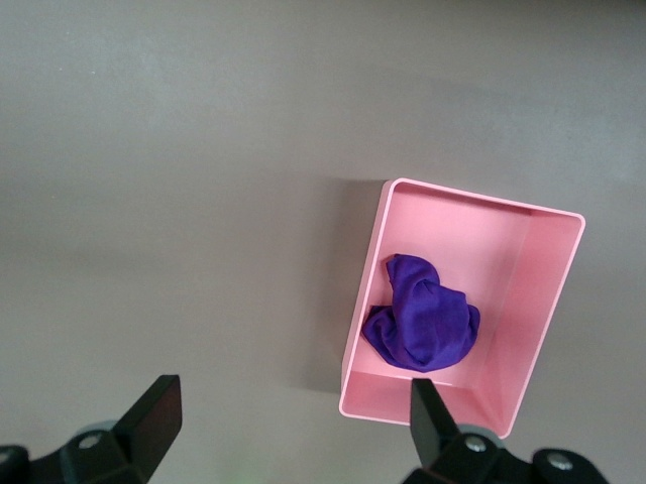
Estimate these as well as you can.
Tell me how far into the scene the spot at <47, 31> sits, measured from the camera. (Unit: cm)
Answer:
49.1
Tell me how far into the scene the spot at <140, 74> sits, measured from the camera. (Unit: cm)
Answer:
50.5
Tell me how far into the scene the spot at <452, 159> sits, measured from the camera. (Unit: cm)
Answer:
54.2
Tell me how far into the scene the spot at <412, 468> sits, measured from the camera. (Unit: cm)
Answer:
66.9
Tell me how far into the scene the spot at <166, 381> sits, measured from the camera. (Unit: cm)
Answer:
14.1
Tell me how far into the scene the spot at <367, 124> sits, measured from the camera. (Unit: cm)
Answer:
52.8
